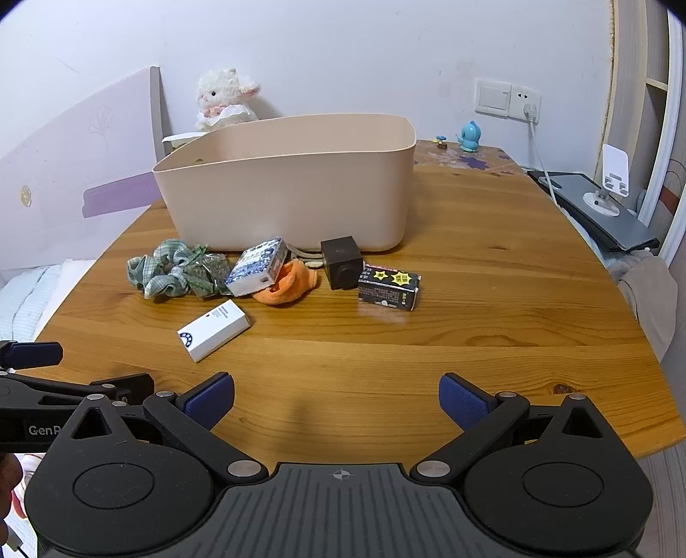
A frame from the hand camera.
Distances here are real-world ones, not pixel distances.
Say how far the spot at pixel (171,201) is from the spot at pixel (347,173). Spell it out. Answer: twenty centimetres
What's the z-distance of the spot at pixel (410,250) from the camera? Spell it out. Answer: thirty-five centimetres
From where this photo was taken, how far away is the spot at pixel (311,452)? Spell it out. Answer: nineteen centimetres
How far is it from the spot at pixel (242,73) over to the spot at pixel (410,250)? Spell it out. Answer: sixty-four centimetres
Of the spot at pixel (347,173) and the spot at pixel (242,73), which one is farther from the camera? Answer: the spot at pixel (242,73)
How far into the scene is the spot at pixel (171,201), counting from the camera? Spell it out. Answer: thirty-two centimetres
